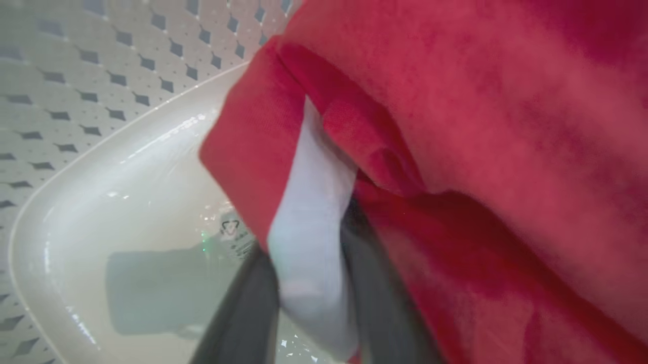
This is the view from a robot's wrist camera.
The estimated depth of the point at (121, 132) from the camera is 130 mm.
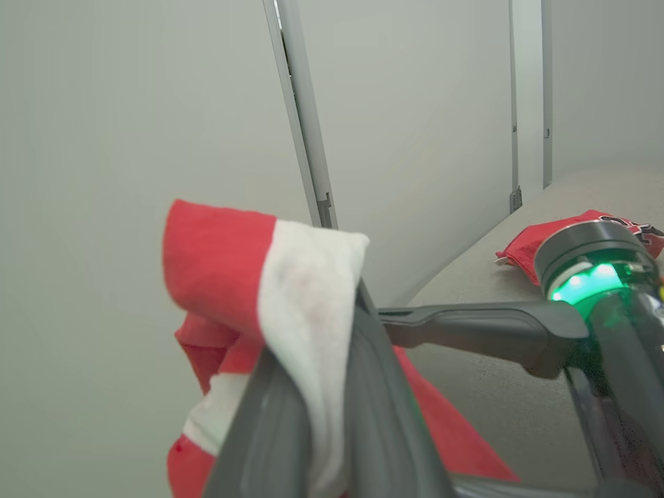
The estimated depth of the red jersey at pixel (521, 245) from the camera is 499 mm.
